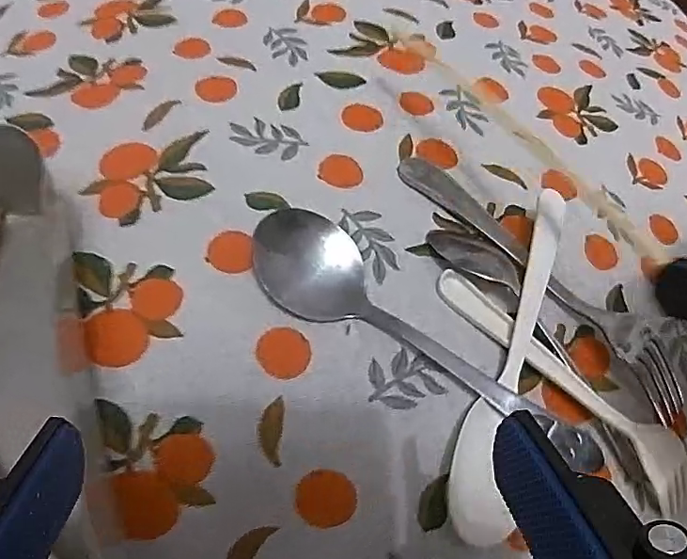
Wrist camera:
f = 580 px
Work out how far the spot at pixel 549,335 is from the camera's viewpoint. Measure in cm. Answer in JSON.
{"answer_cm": 23.3}
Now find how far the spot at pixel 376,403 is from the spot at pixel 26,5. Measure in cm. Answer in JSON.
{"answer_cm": 33.3}
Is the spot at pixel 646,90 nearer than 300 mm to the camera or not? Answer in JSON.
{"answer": false}
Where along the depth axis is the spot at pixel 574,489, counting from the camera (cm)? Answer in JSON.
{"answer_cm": 9.1}
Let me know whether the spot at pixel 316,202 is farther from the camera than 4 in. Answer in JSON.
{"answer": true}
